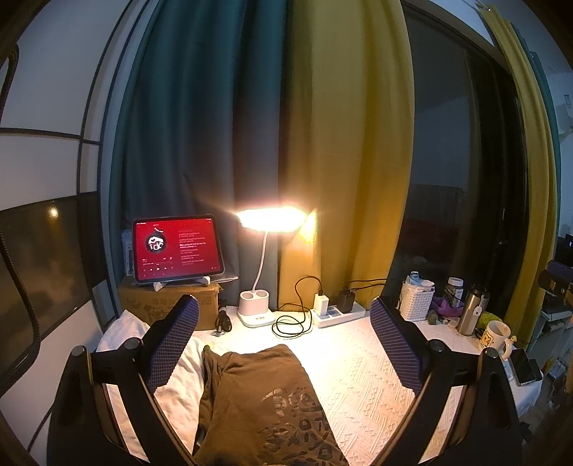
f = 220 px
Q: Is distance camera to the brown printed garment at (258, 394) smaller than 200 mm? Reply YES or NO.
A: NO
Q: Is the distance from the camera to pixel (182, 75) greater than the distance to the white cloth at (178, 386)? Reply YES or NO.
A: YES
Q: how far away is the lamp at (269, 220) from the camera in this shot
A: approximately 537 mm
Q: What's the z-distance of pixel (162, 74) from the camera?
A: approximately 439 mm
Q: Need the closer of pixel (248, 348) and pixel (403, 293) to the camera.
A: pixel (248, 348)
Q: Now determine: pixel (296, 240) or pixel (319, 390), which is farther from the camera?
A: pixel (296, 240)
